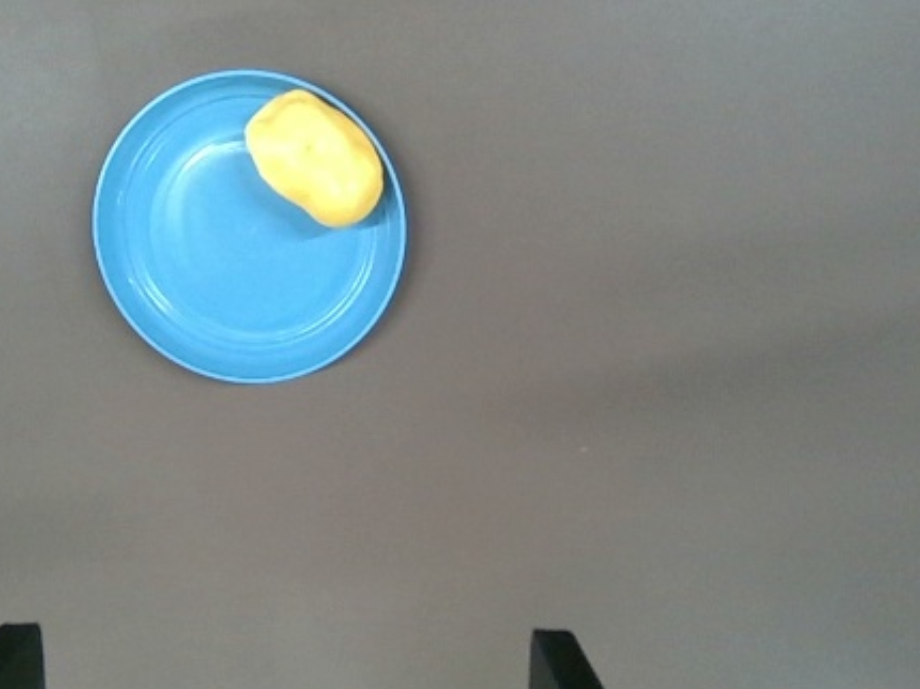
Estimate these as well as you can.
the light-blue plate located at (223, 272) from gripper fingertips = 41.1 cm
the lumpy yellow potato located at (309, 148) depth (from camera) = 48.5 cm
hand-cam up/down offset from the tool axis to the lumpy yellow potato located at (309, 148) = up: 13.7 cm
